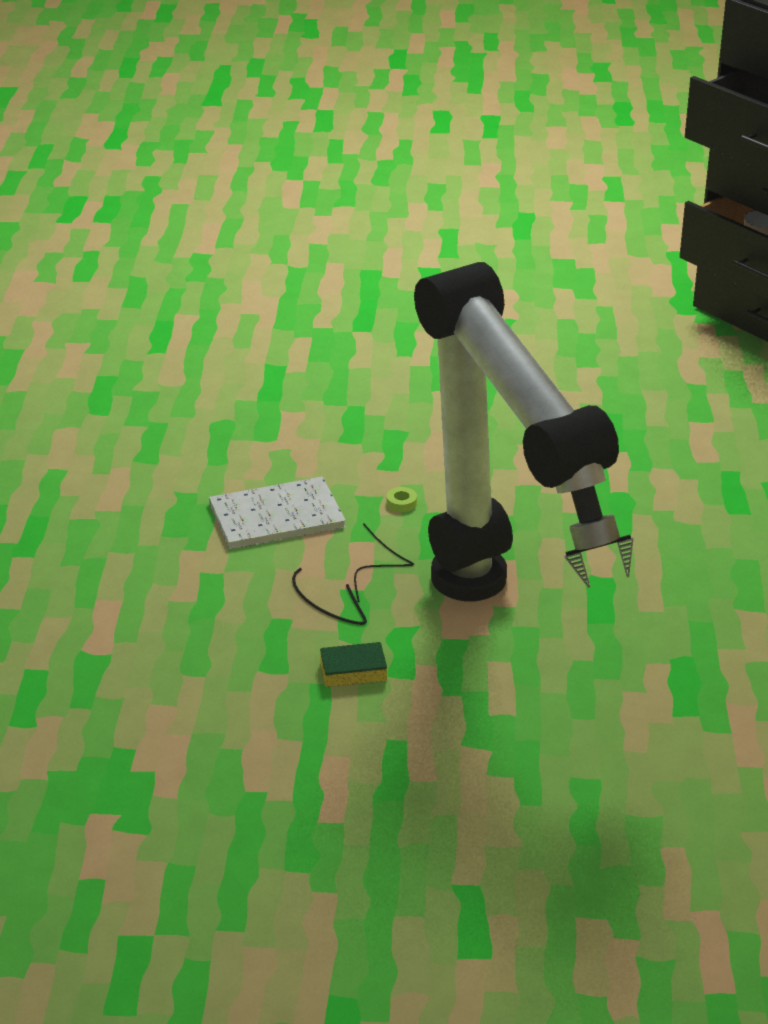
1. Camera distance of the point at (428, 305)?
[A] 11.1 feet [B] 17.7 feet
A
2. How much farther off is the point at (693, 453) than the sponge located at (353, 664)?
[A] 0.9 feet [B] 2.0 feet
B
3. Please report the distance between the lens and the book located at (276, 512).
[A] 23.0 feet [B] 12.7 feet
B
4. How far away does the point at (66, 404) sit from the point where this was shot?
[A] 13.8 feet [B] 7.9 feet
A
